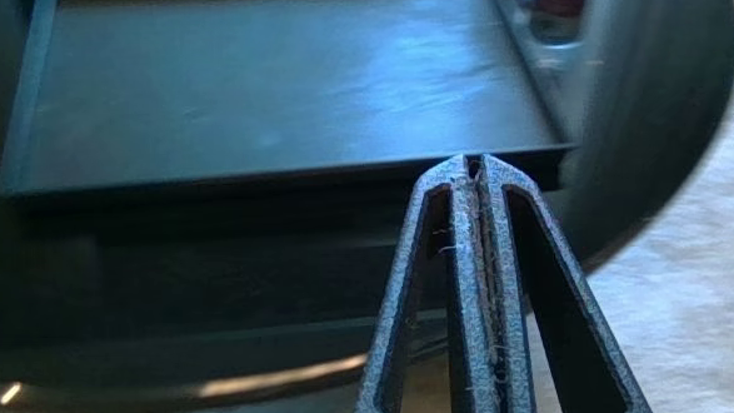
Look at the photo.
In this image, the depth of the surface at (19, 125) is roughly 50 cm.
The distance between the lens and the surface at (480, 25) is 61 cm.
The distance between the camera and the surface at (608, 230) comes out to 49 cm.
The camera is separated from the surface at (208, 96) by 54 cm.
